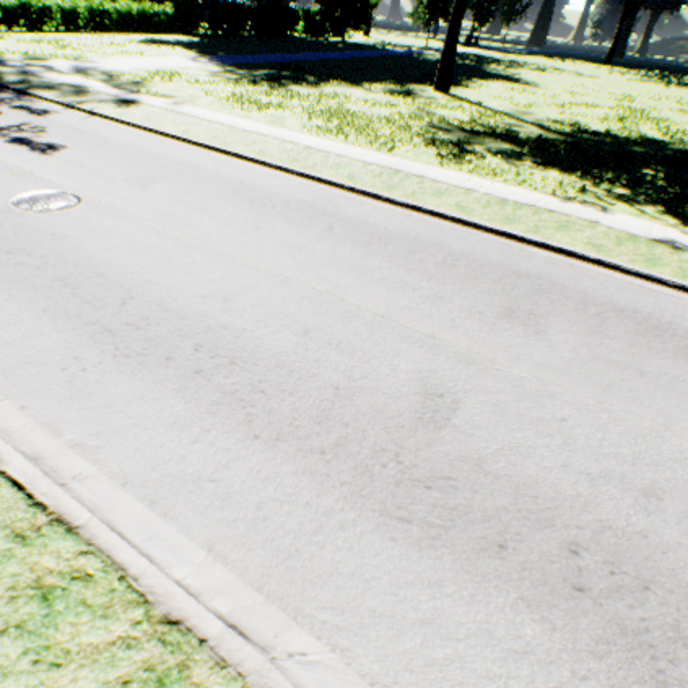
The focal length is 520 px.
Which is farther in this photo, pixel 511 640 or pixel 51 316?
pixel 51 316

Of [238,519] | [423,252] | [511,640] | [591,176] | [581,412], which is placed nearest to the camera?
[511,640]

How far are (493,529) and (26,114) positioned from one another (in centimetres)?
1638

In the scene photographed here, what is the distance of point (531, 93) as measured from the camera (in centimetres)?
3078

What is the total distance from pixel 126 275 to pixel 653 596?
6.82 meters

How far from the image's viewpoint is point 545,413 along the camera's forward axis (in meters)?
5.70

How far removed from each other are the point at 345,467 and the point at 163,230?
5.83 meters

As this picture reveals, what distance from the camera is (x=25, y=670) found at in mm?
2840

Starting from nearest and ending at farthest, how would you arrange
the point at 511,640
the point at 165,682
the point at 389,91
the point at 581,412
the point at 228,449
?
the point at 165,682
the point at 511,640
the point at 228,449
the point at 581,412
the point at 389,91

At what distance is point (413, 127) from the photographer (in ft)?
60.4

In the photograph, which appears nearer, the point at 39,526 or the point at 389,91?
the point at 39,526

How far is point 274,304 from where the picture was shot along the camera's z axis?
22.8 feet

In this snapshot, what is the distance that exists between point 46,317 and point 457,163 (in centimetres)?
1199

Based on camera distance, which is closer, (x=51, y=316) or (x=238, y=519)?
(x=238, y=519)

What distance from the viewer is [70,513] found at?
3745 millimetres

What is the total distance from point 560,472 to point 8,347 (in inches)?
230

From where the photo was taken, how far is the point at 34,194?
929 cm

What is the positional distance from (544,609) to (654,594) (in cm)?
91

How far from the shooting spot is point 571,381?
20.6 ft

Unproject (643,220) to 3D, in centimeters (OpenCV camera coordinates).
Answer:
(641, -265, 1179)

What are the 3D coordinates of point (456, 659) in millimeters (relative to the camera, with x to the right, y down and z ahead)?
(714, 2042, 3373)

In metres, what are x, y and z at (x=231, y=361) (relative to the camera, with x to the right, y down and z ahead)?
(-1.28, 0.20, 5.76)

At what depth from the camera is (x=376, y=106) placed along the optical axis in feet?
70.7
